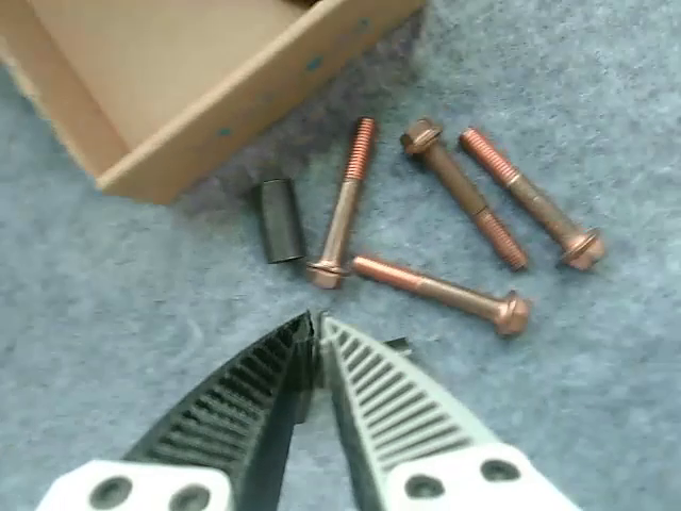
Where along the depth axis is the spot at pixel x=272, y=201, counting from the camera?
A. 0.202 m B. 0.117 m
A. 0.202 m
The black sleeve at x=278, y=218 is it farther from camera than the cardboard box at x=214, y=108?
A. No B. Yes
B. Yes
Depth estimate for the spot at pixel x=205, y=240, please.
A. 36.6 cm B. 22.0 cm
B. 22.0 cm
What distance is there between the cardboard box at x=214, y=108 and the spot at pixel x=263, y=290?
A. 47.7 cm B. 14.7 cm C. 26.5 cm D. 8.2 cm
D. 8.2 cm
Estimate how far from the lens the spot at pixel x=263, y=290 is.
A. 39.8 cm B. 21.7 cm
B. 21.7 cm
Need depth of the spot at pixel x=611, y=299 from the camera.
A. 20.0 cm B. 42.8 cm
A. 20.0 cm
